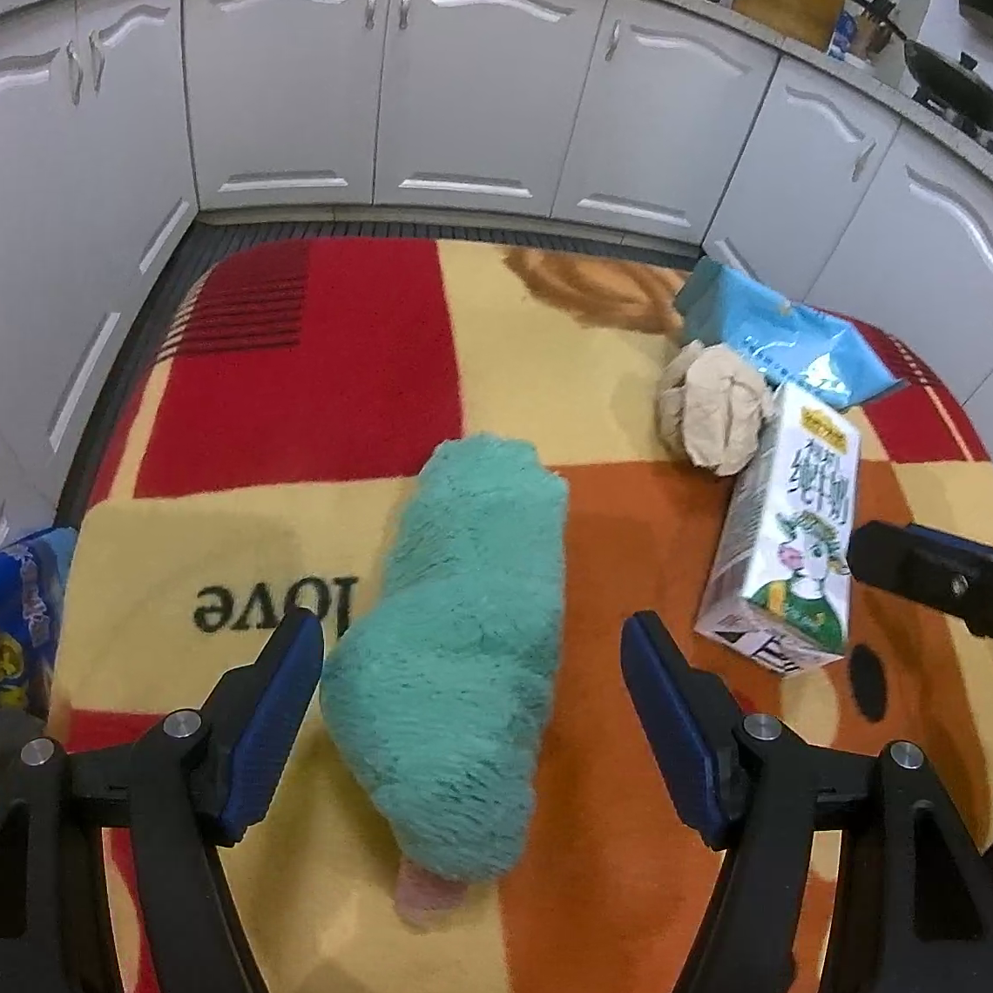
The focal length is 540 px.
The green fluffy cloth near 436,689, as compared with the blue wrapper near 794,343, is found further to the left in the image.
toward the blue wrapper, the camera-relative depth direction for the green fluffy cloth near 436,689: farther
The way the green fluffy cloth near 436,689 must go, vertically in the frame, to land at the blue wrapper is up.
